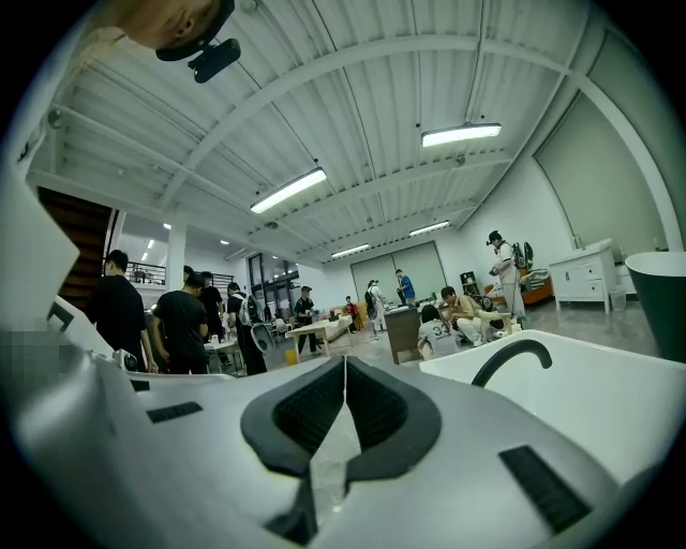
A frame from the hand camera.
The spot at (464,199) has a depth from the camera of 370 cm.
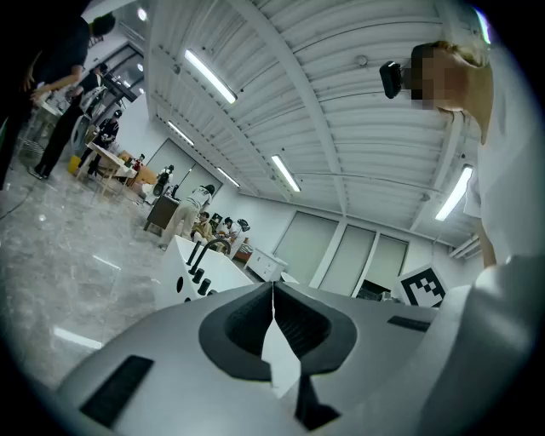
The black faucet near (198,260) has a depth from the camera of 72 cm.
